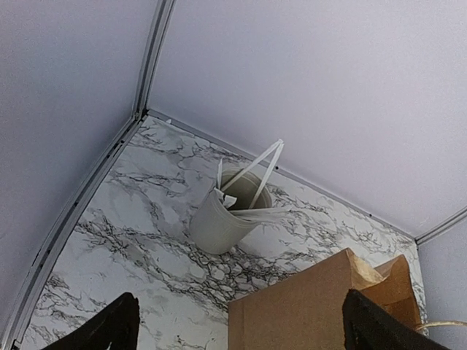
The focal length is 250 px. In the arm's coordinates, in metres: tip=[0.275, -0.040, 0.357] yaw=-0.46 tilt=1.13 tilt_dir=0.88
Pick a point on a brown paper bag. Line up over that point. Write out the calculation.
Brown paper bag: pixel (295, 313)
Where the gripper would land: (155, 327)
Offset right in the image ≈ 0.127 m
Offset up in the image ≈ 0.012 m
Image right, in the arm's axes = (cos(yaw), sin(yaw)) = (cos(-0.46), sin(-0.46)) = (0.896, -0.444)
Image up, in the arm's axes = (-sin(yaw), cos(yaw)) = (0.444, 0.896)
Move = offset right × image right + offset up × image up = 0.127 × (0.896, -0.444) + 0.012 × (0.444, 0.896) = (0.119, -0.046) m
Target = tip + move = (0.275, -0.040) + (0.119, -0.046) = (0.394, -0.086) m
Distance to move = √(0.119² + (-0.046)²) = 0.128 m
Lined up before the move (within 0.02 m)? 0.128 ≥ 0.02, so no
